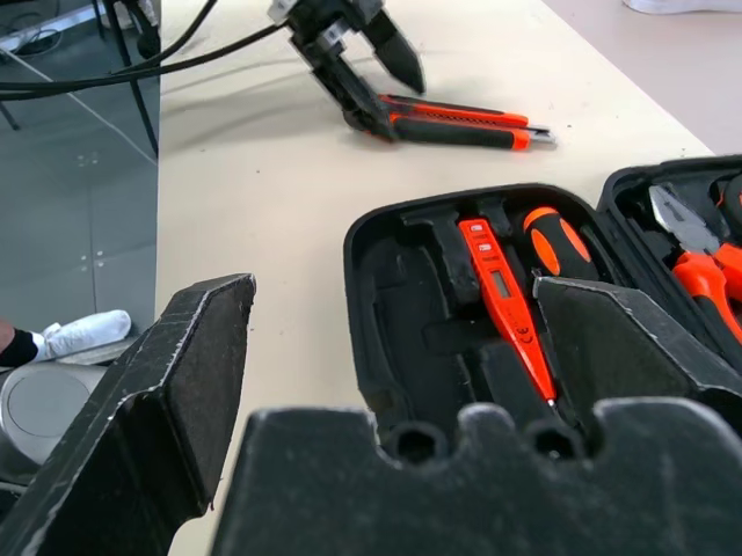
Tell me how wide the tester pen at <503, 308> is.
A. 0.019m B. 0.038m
A
